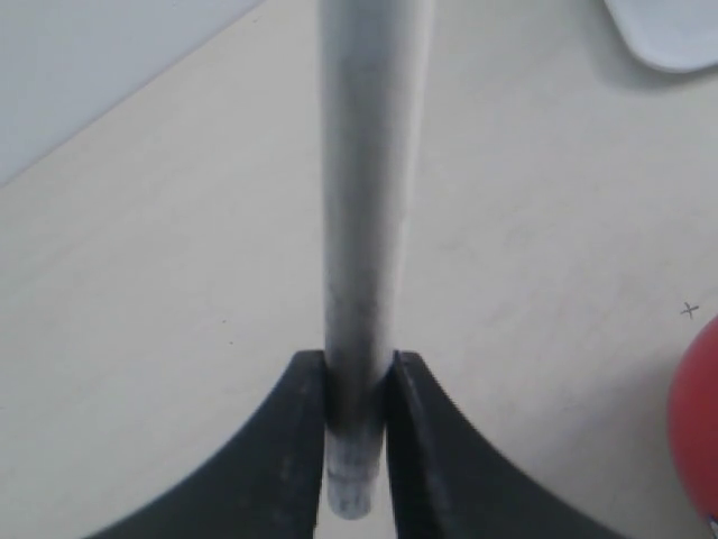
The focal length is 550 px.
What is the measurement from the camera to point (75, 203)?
1.485 ft

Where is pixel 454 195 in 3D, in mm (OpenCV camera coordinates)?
(64, -32, 360)

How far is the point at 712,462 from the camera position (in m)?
0.203

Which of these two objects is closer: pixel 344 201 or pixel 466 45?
pixel 344 201

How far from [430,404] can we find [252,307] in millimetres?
294

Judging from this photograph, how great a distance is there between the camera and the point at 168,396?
0.368 m

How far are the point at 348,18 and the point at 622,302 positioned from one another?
292mm

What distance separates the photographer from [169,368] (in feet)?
1.229

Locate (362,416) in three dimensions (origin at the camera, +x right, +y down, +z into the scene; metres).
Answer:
(0.001, 0.034, 0.108)

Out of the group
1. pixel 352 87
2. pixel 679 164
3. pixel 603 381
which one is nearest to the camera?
pixel 352 87

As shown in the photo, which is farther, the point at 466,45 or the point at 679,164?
the point at 466,45

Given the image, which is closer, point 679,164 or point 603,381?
point 603,381

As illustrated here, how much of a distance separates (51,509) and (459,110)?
0.379 meters

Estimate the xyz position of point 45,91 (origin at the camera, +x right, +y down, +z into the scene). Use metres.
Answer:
(-0.243, -0.119, 0.435)

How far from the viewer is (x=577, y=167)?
13.50 inches

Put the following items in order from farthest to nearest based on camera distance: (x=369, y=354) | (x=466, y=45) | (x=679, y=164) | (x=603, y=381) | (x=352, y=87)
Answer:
(x=466, y=45)
(x=679, y=164)
(x=603, y=381)
(x=369, y=354)
(x=352, y=87)

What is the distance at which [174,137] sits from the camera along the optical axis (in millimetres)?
448

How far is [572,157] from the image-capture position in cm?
34.6

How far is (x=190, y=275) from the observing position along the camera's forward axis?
0.397 meters

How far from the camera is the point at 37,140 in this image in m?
0.465

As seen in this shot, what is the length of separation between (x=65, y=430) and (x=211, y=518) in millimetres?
381

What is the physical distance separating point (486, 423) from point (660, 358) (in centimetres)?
9.8

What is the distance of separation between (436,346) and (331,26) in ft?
0.924
